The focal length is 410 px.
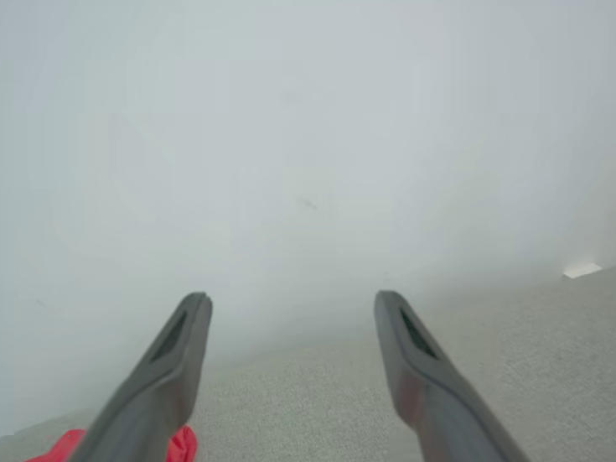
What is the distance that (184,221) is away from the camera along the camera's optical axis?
0.596 m

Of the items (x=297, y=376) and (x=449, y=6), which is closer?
(x=297, y=376)

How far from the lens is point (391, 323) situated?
0.091 m

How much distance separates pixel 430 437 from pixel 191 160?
0.549 meters

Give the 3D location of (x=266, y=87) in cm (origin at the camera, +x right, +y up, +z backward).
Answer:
(-5.6, 19.2, -57.2)

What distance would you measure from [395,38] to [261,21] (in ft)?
0.621

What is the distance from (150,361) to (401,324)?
0.054 meters

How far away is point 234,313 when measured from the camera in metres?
0.676

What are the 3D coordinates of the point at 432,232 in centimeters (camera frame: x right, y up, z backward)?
(21.7, -0.5, -73.9)

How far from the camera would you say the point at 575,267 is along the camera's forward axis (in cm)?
89.1

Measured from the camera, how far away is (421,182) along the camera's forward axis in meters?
0.694

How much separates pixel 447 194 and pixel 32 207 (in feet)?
2.068

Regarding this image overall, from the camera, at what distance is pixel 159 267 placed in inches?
23.99

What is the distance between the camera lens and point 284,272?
676mm

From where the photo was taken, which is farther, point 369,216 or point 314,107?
point 369,216

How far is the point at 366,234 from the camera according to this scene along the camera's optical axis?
2.289 feet

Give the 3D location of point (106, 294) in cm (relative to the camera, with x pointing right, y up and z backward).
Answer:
(-30.5, -9.6, -59.8)

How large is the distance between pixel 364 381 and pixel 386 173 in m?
0.364

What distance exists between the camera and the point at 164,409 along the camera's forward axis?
0.237 feet

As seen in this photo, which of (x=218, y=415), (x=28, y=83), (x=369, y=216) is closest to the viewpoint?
(x=218, y=415)

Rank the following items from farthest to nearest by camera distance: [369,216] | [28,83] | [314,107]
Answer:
[369,216] > [314,107] > [28,83]

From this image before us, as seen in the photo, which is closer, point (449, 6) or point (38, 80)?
point (38, 80)

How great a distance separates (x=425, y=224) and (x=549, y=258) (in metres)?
0.323
